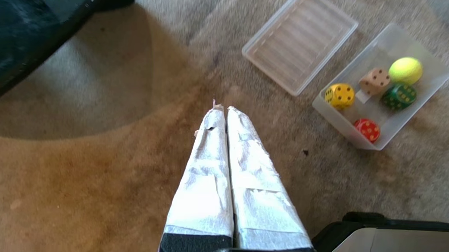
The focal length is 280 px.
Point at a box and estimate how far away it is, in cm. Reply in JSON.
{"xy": [434, 79], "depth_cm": 65.4}
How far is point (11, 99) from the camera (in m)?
0.71
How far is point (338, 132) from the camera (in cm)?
68.8
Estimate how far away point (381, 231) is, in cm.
40.7
